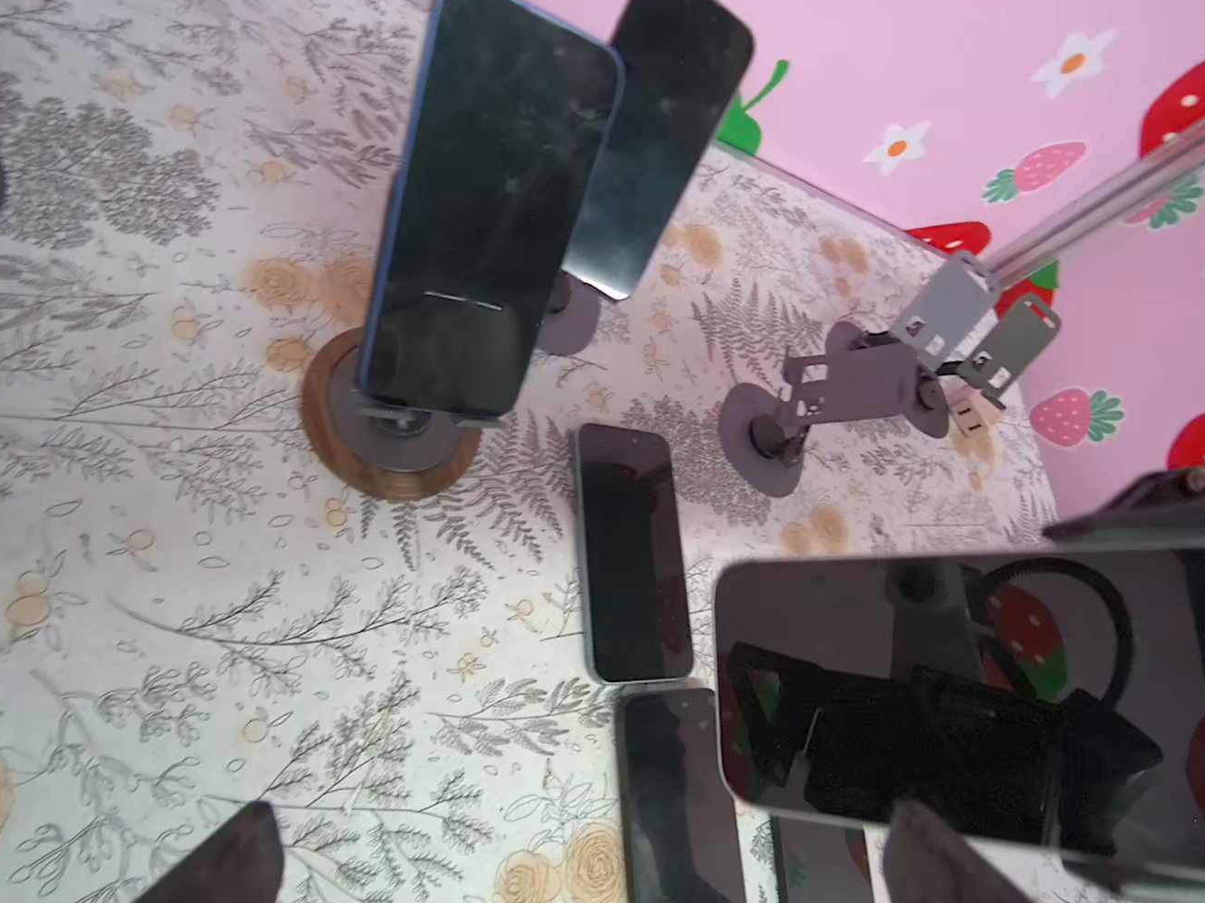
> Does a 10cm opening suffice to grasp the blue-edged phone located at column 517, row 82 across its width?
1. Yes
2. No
1.
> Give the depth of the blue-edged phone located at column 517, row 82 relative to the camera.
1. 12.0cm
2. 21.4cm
2.
